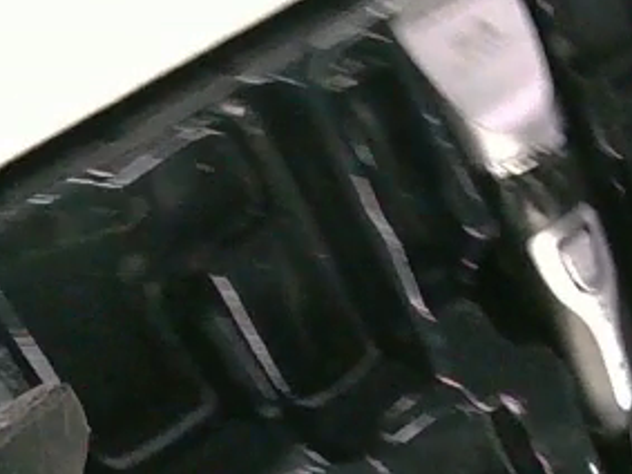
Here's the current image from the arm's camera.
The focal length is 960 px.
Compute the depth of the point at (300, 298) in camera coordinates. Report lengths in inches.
About 10.7 in from the camera.
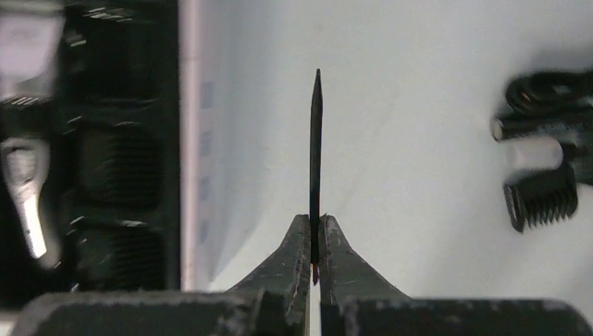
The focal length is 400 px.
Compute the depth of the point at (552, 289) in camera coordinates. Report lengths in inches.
About 12.0 in from the camera.
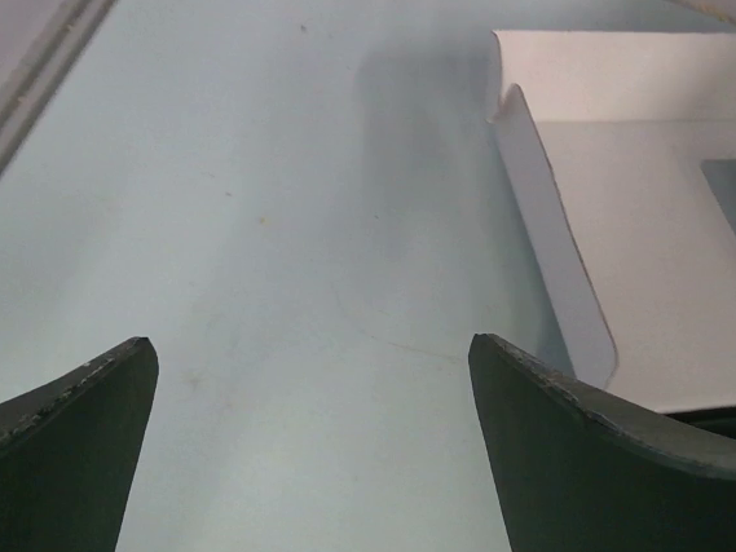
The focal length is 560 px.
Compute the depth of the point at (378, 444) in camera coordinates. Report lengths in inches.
About 13.1 in from the camera.
